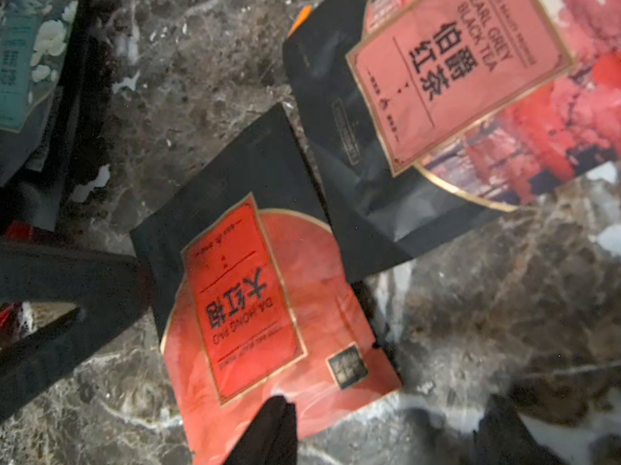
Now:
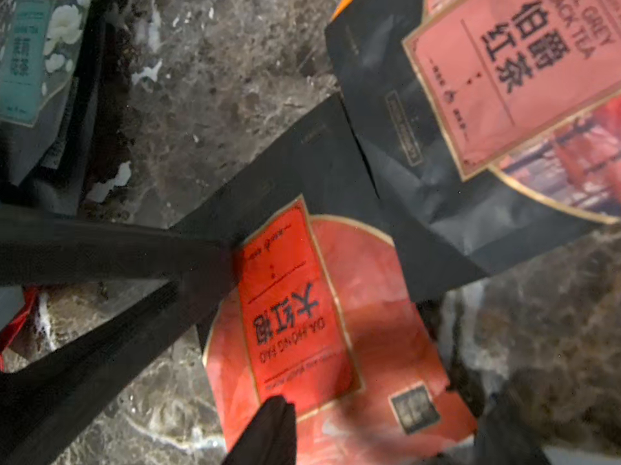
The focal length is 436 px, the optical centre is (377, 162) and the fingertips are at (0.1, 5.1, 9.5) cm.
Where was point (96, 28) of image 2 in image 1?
[80, 41]
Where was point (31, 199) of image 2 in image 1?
[18, 199]
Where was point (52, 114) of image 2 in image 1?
[37, 121]
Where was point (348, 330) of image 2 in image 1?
[292, 306]
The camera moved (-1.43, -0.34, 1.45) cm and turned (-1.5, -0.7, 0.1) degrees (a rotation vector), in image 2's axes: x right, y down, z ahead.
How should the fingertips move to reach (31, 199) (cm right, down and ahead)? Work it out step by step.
Match in image 1: (18, 199)
Lens distortion: small
Without the rotation = (18, 199) rotated by (1.5, 0.7, -0.1) degrees = (28, 188)
Shift in y = 188 - 199 = -11 px
Pixels from centre = 188 - 162 = 26 px
Depth = (focal length · move down - pixels from centre · move ahead) / shift = (436 · (-0.34) - 26 · 1.45) / (-11) = (-148.24 - 37.7) / (-11) = -185.94 / (-11) = 16.9 cm
Right of the camera ≈ -13.5 cm
Down from the camera ≈ 1.3 cm
From the fingertips = (right, down, depth) - fingertips = (-13.5, 1.3, 16.9) - (0.1, 5.1, 9.5) = (-13.6, -3.8, 7.4) cm
Would closing now pinch that exact spot? no
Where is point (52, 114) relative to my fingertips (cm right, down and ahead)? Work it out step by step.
Match in image 1: (37, 121)
Lens distortion: small
Without the rotation = (37, 121) rotated by (1.5, 0.7, -0.1) degrees = (44, 110)
Shift in x = 44 - 52 = -8 px, too small to triangulate
Depth ≈ 16.6 cm
Right of the camera = (x - centre x) · depth / focal length = (52 - 377) · 16.6 / 436 = -12.4 cm
Down from the camera = (y - centre y) · depth / focal length = (114 - 162) · 16.6 / 436 = -1.8 cm
From the fingertips = (right, down, depth) - fingertips = (-12.4, -1.8, 16.6) - (0.1, 5.1, 9.5) = (-12.5, -6.9, 7.1) cm
Would closing now pinch that exact spot? no
